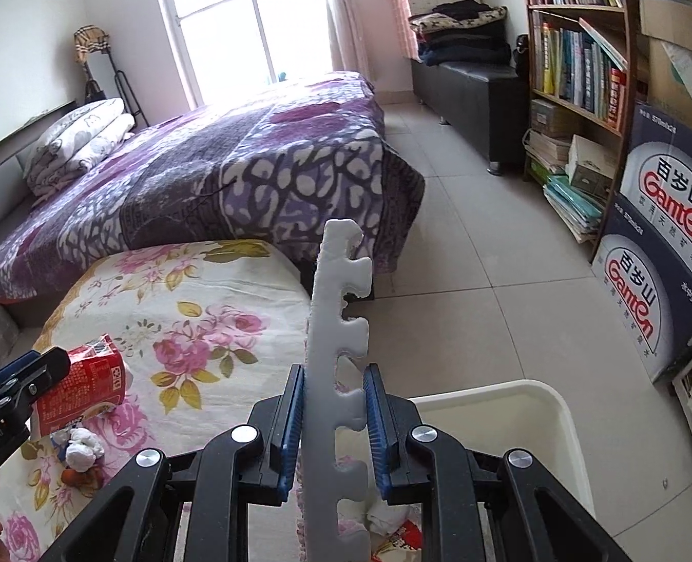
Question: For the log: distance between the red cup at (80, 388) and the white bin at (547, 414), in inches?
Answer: 14.7 in

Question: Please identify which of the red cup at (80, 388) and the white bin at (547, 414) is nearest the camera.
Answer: The red cup

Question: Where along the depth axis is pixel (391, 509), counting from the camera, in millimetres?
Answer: 346 mm

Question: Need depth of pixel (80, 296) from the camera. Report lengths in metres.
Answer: 0.465 m

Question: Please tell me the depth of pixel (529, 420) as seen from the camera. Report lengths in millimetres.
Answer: 250 mm

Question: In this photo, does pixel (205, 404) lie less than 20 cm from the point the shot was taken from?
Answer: No

